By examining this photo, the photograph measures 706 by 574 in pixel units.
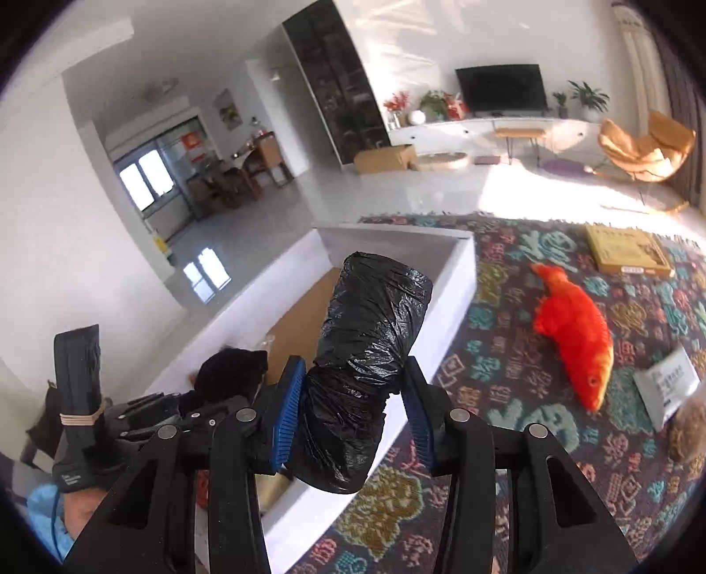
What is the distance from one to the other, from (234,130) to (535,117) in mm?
4626

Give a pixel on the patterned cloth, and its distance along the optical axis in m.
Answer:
(507, 397), 0.261 m

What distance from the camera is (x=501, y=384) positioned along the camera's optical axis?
276 mm

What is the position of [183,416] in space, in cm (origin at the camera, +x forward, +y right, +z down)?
(18.7, -14.4, 10.8)

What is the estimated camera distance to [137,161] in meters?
3.278

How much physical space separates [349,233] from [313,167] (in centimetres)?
428.7

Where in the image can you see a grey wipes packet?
[668, 387]

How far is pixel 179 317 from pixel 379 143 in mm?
2777

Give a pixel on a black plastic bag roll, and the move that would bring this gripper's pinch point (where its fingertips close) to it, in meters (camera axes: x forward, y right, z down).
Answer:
(366, 353), offset (-0.021, 0.006, -0.012)

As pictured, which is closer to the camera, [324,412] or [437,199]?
[324,412]

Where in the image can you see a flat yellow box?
(626, 249)

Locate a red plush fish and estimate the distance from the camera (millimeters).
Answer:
(573, 335), 237 millimeters

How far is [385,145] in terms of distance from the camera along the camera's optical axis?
2865mm

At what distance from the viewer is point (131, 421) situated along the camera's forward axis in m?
0.151

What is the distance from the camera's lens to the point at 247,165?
3.714 metres

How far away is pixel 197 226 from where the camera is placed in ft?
14.215

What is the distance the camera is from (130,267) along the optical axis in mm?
1386

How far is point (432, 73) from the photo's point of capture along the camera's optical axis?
2.063 meters

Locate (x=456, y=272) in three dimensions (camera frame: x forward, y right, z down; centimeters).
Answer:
(31.2, 12.9, -2.4)

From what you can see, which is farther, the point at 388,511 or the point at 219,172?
the point at 219,172

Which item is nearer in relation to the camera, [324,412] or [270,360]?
[324,412]

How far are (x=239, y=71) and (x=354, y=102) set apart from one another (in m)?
2.297
